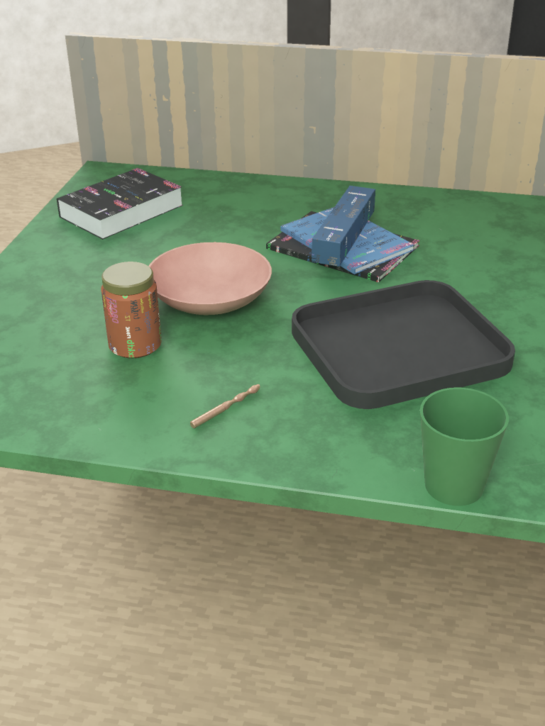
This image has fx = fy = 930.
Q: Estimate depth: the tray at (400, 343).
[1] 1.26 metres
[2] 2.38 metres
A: 1
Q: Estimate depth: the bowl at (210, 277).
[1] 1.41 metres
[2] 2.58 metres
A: 1
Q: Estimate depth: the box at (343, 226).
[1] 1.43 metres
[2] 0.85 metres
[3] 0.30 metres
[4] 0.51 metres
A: 1
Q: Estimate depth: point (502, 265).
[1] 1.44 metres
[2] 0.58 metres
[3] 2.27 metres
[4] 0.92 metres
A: 1
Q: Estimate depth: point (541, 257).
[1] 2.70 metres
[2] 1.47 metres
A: 2
